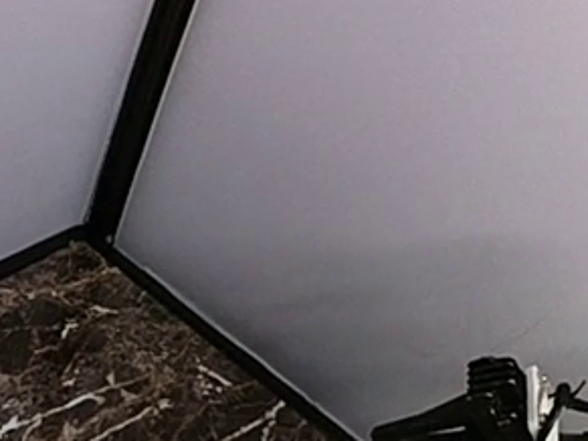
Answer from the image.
Tell me the distance between the camera and point 91,276. ~730 millimeters
Tell me the distance between the camera and point 298,57. ~668 millimeters
Tell me the distance between the camera and point 481,294. ~641 millimeters
Tell me the distance between the camera and point 15,229. ~709 millimeters
Tell me the distance between the camera and point 342,39. ~640 millimeters
Tell me the distance between the camera and point 126,253. ~859 millimeters
Can you estimate how far point 207,423 is from point 15,229? ~298 millimeters
Where along the depth axis is point 207,423, counting from the camera? ~629 millimeters
